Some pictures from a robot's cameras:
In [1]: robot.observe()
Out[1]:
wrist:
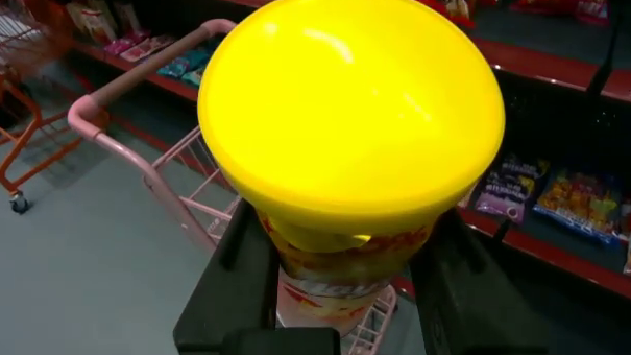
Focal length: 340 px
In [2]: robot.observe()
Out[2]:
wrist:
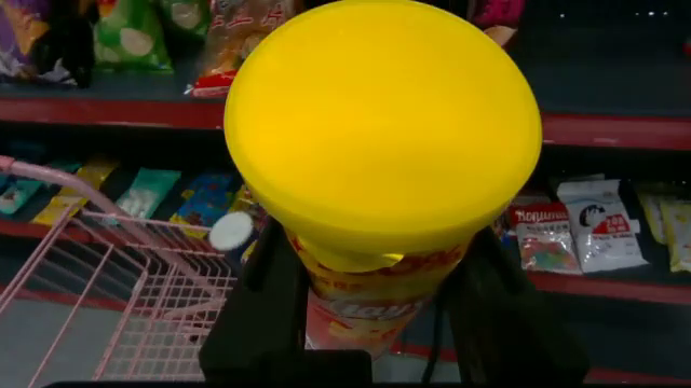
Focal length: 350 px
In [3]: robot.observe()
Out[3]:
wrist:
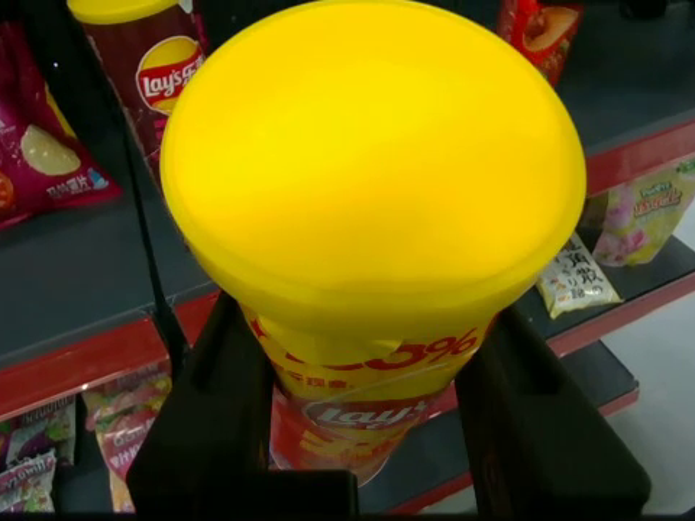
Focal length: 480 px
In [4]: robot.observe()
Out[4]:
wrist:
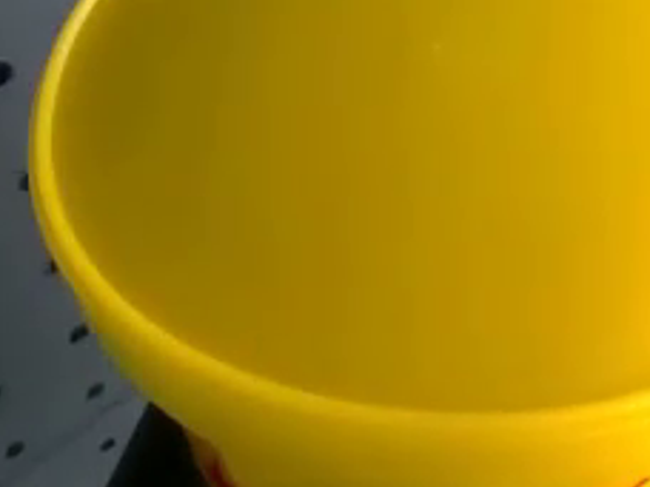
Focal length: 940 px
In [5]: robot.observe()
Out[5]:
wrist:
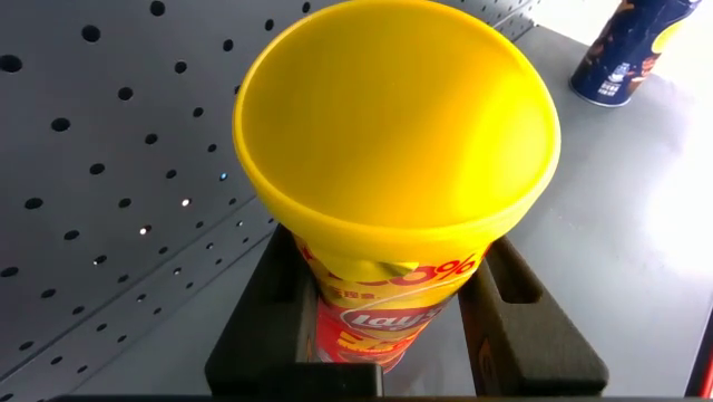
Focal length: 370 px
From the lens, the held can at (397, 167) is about 0.2 feet away.
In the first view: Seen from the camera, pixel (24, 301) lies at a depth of 4.4 feet.
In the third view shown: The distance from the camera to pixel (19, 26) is 1.4 feet.
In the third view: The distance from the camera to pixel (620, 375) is 3.9 feet.
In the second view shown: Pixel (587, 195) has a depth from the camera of 2.7 feet.
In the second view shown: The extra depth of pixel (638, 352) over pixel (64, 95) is 1.2 feet.
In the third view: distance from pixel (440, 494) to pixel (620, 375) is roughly 1.8 feet
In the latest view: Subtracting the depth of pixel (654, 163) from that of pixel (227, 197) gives -0.3 feet.
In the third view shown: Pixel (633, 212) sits 2.7 feet from the camera.
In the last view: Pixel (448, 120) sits 0.2 feet from the camera.
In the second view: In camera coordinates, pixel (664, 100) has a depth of 1.5 feet.
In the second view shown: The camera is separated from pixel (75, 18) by 2.2 feet.
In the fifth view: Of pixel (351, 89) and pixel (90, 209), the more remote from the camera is pixel (90, 209).
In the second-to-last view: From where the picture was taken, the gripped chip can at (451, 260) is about 0.2 feet away.
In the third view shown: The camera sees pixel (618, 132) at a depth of 1.5 feet.
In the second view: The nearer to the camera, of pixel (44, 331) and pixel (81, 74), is pixel (81, 74).
